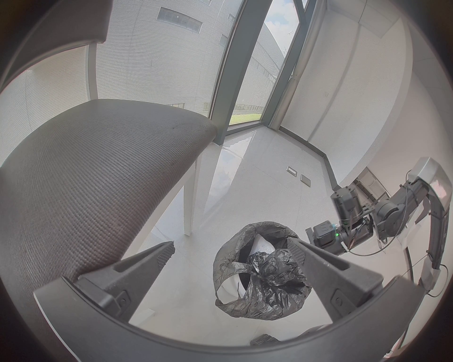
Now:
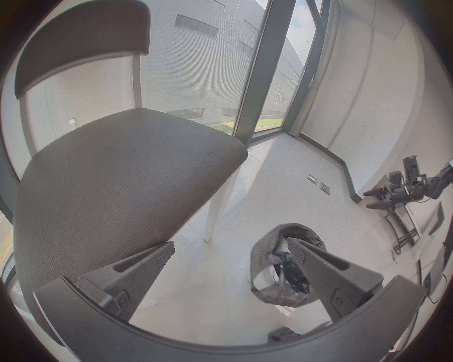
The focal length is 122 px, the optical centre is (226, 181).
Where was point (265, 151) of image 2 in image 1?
[245, 146]
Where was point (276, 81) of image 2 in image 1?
[253, 72]
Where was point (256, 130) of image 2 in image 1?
[234, 122]
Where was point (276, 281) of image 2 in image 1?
[241, 294]
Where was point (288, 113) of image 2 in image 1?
[268, 106]
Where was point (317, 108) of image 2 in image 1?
[298, 101]
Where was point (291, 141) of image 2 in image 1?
[271, 134]
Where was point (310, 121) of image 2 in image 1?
[290, 114]
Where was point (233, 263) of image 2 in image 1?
[204, 267]
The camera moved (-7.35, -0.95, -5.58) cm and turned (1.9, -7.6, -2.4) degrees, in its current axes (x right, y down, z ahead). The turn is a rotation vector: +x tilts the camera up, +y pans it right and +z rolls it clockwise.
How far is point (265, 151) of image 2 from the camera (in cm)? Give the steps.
Same point in image 1: (245, 146)
Lens distortion: small
Without the rotation = (245, 146) rotated by (-1.9, 7.6, 2.4) degrees = (263, 151)
Parallax in x = 263 − 265 = -2 px, too small to triangulate
Depth ≈ 123.4 cm
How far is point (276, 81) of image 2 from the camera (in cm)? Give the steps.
Same point in image 1: (253, 72)
Lens distortion: too large to triangulate
Depth ≈ 103.2 cm
